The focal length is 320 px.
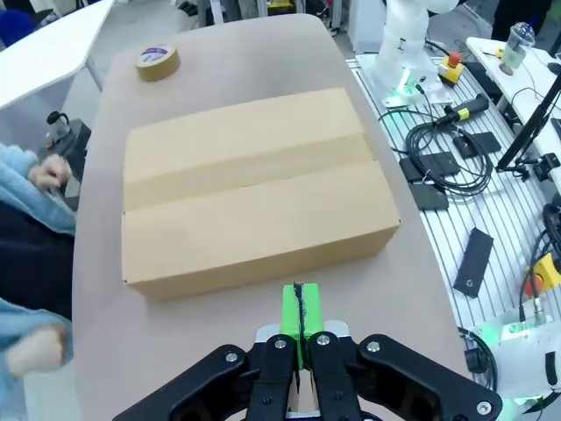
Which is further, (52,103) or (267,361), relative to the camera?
(52,103)

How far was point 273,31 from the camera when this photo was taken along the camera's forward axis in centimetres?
73.7

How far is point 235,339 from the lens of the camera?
16.31 inches

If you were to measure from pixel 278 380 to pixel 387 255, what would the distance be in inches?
16.07

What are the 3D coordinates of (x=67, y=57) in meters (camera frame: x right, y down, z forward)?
(-0.716, -0.531, 0.807)

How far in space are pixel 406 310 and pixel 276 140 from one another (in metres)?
0.309

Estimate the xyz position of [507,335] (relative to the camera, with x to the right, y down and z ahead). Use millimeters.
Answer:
(458, 242, 483)

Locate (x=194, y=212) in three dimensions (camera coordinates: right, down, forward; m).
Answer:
(-0.107, -0.002, 0.390)

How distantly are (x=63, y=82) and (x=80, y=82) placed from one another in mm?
204

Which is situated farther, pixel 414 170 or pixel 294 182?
pixel 414 170

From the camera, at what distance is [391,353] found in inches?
3.62

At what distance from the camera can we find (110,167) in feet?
1.832

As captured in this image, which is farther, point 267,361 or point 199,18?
point 199,18

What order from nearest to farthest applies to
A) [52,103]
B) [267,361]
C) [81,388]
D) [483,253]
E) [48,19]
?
[267,361] < [81,388] < [483,253] < [52,103] < [48,19]

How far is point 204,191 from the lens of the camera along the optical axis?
0.404m

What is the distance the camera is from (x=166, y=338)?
415mm

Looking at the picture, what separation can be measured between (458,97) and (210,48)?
72.8 centimetres

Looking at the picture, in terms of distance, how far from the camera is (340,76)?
0.644 m

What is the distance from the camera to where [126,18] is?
105.16 inches

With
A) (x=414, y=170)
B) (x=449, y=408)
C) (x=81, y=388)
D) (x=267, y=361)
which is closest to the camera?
(x=449, y=408)

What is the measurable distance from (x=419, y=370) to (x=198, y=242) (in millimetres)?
322

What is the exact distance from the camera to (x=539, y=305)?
0.469 m

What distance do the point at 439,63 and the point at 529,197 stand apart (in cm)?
49.2
